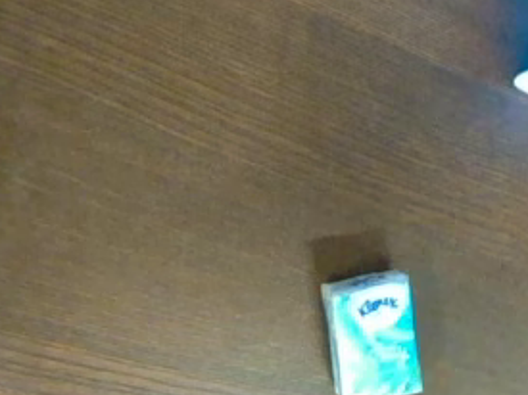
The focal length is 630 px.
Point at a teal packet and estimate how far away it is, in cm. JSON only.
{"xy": [367, 302], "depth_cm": 37.9}
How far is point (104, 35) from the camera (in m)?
0.366
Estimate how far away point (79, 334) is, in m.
0.370
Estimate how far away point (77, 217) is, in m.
0.367
